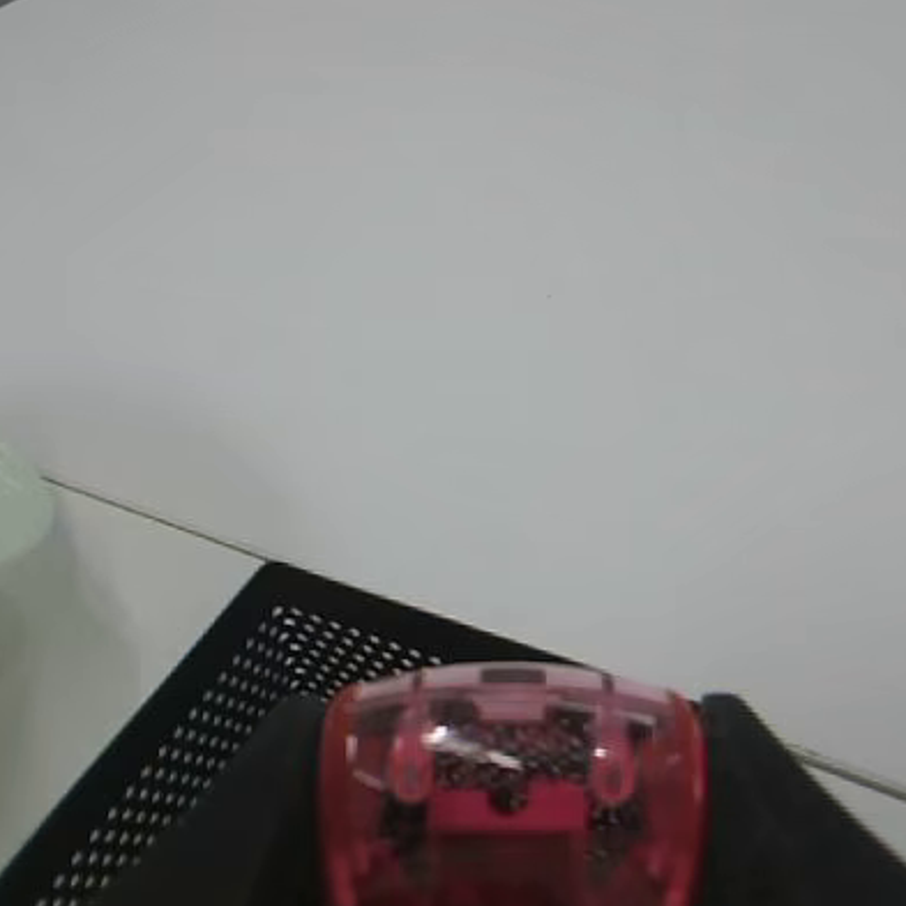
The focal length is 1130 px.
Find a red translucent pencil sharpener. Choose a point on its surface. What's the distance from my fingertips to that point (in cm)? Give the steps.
Where the fingertips would meet: pixel (502, 727), depth ≈ 12.1 cm
Red translucent pencil sharpener: pixel (510, 867), depth ≈ 9.7 cm
Ahead = object depth − fingertip depth = 9.7 − 12.1 = -2.4 cm
Right of the fingertips ≈ 0.1 cm
Down from the fingertips ≈ 0.7 cm
Total distance = √(ahead² + right² + down²) = √((-2.4)² + 0.1² + 0.7²) = 2.5 cm
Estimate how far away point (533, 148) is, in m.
0.50
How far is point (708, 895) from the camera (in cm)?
10.2
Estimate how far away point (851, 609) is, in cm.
29.0
